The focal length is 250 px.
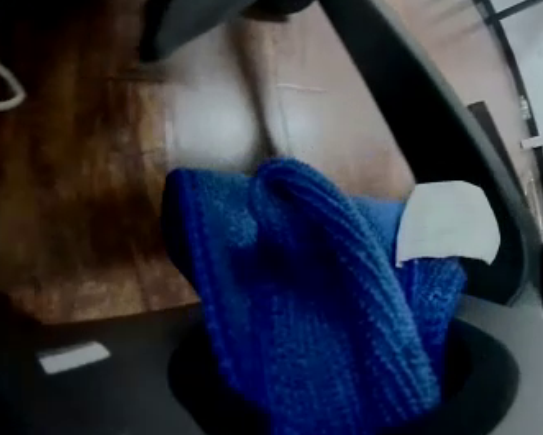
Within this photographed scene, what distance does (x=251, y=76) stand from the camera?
0.21 meters

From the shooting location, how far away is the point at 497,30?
109.2 centimetres

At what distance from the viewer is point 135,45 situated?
0.17 metres

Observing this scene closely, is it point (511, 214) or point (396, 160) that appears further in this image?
point (396, 160)

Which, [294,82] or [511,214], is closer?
[511,214]

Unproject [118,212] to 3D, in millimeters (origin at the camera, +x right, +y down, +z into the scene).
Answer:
(-104, 0, 169)

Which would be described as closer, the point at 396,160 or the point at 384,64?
the point at 384,64

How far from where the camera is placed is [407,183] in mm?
303

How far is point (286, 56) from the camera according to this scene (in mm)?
222

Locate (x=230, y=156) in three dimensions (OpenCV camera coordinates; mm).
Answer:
(-34, -47, 198)

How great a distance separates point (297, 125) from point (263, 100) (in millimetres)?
40

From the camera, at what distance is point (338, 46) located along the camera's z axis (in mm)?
252

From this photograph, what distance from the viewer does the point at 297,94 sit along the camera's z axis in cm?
22.8

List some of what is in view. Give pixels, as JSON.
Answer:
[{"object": "white tag", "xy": [443, 224]}, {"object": "cloth", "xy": [302, 301]}]

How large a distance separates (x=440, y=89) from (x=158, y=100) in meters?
0.20

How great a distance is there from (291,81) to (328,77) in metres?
0.05

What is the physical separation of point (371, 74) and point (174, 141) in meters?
0.15

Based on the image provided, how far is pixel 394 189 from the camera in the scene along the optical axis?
0.946 ft
